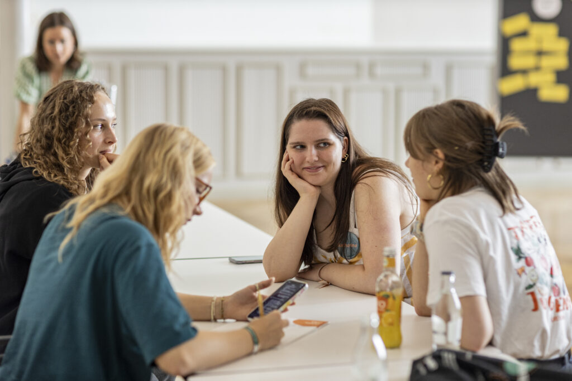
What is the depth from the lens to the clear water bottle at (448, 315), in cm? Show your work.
Edge pixels: (446, 270), (446, 348)
Actual size parallel to the image plane ~ 19.4 cm
Size in pixels = 348 - 270 = 78 px
Focal length ~ 1410 px
Depth = focal length * actual size / size in pixels = 1410 * 19.4 / 78 = 350.7 cm
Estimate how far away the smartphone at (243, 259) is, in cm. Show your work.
Edge pixels: (228, 260), (262, 259)
Actual size parallel to the image plane ~ 10.7 cm
Size in pixels = sqrt((262 - 228)**2 + (260 - 259)**2) = 34 px
Depth = focal length * actual size / size in pixels = 1410 * 10.7 / 34 = 443.7 cm
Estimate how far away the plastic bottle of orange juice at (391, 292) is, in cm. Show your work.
Edge pixels: (389, 247), (389, 349)
Actual size parallel to the image plane ~ 25.9 cm
Size in pixels = 349 - 247 = 102 px
Depth = focal length * actual size / size in pixels = 1410 * 25.9 / 102 = 358.0 cm
